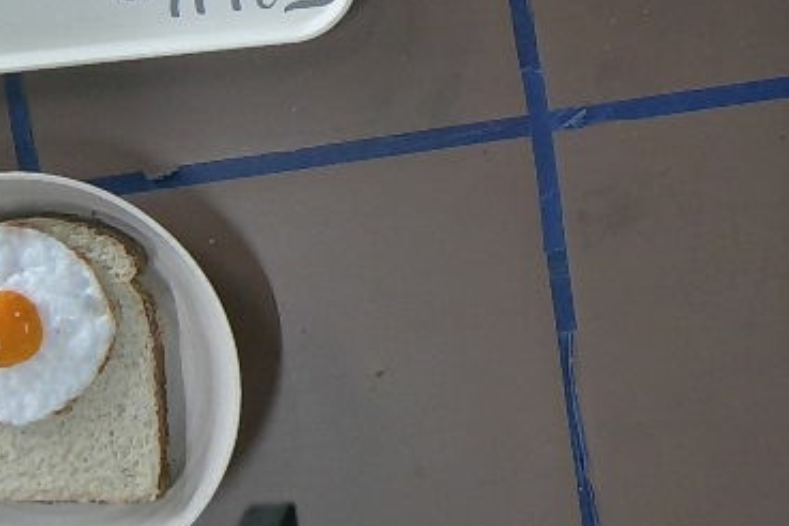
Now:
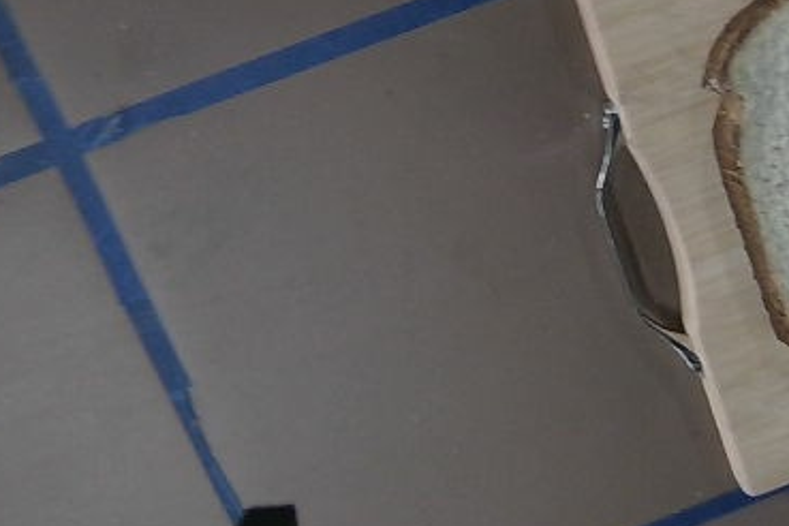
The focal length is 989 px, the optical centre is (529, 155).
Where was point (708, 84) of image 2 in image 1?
out of view
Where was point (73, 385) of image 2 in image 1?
[488, 308]
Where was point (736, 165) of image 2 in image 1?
out of view
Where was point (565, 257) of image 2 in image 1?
out of view
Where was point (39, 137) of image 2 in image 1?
[525, 113]
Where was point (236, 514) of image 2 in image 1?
[579, 449]
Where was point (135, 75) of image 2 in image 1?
[606, 84]
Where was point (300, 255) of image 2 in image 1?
[684, 246]
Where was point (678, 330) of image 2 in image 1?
out of view
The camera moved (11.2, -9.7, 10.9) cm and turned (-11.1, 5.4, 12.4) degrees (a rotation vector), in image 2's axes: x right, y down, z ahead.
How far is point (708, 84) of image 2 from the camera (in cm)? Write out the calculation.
Same point in image 1: out of view, so can't triangulate
Depth by eye ≈ 35.1 cm
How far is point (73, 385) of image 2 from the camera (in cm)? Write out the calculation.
Same point in image 1: (488, 308)
Lens distortion: small
With the camera's turn undone = (488, 308) rotated by (11.1, -5.4, -12.4) degrees = (409, 132)
Shift in x = 409 - 73 = 336 px
Pixels from centre = 409 - 529 = -120 px
Depth = (focal length · move right - pixels from centre · move ahead) / shift = (989 · 11.2 - (-120) · 10.9) / 336 = (11076.8 - (-1308)) / 336 = 12384.8 / 336 = 36.9 cm
